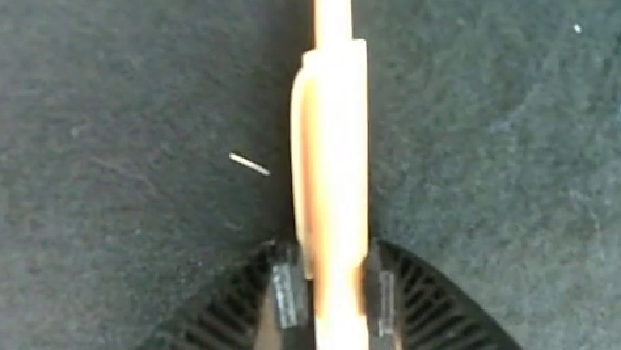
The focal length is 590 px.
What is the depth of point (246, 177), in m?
0.115
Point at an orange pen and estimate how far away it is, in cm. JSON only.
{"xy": [332, 135], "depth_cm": 10.3}
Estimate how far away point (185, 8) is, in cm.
10.3
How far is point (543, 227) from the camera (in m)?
0.121
